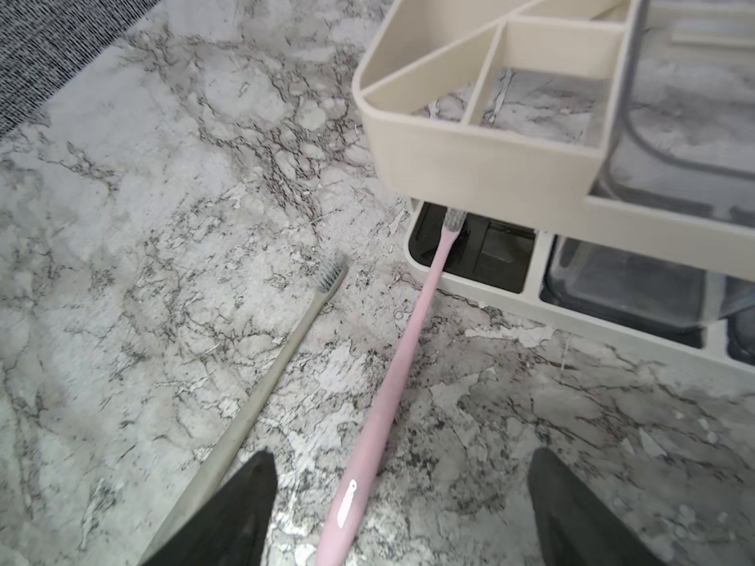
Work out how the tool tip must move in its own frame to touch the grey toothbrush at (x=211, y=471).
Left 10.1 cm, then down 7.1 cm, then forward 5.0 cm
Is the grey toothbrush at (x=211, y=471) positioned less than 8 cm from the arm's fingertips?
No
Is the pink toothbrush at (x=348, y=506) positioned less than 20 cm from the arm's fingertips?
Yes
